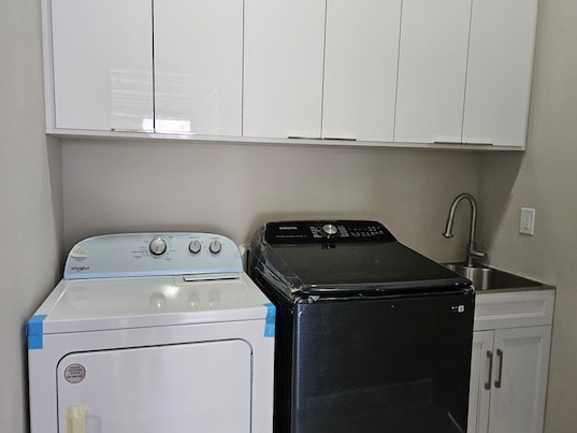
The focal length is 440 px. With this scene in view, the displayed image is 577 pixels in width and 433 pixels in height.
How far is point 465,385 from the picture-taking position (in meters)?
1.59

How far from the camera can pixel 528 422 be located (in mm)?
2089

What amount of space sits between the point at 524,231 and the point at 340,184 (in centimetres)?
92

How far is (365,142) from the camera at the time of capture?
1.89 meters

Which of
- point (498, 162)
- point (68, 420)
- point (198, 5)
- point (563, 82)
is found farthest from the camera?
point (498, 162)

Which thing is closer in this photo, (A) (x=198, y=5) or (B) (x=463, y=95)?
(A) (x=198, y=5)

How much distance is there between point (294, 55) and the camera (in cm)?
175

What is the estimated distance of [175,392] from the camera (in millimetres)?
1331

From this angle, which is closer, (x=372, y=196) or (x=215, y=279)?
(x=215, y=279)

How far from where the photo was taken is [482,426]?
79.4 inches

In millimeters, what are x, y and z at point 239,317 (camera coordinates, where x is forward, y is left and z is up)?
(1384, 155, -315)

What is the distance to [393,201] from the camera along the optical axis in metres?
2.35

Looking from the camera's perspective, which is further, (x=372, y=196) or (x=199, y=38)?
(x=372, y=196)

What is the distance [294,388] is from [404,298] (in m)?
0.45

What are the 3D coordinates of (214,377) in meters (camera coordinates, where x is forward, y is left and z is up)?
(1.36, 0.23, -0.50)

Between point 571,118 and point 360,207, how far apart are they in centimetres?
99

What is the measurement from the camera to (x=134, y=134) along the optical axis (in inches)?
62.7

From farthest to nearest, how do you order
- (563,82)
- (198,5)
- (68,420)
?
1. (563,82)
2. (198,5)
3. (68,420)

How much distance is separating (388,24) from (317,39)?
32 centimetres

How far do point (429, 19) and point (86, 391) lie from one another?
6.22 feet

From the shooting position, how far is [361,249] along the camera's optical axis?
1888mm

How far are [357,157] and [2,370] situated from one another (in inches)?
68.0

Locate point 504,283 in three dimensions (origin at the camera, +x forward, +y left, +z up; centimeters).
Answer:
(227, -109, -34)
